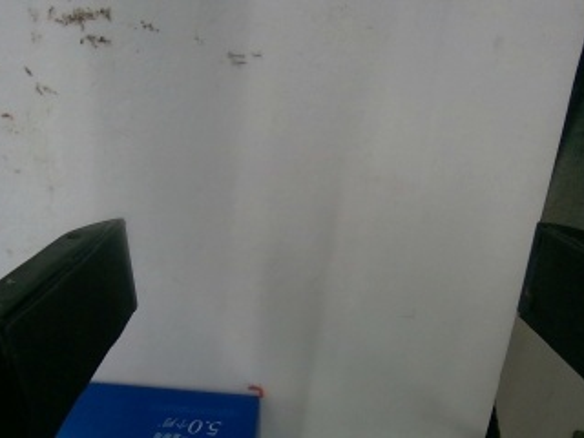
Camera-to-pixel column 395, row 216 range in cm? 20.9
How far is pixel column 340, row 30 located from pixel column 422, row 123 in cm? 6.0
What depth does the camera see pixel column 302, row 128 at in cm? 19.7
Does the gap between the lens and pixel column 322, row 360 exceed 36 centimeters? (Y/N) N
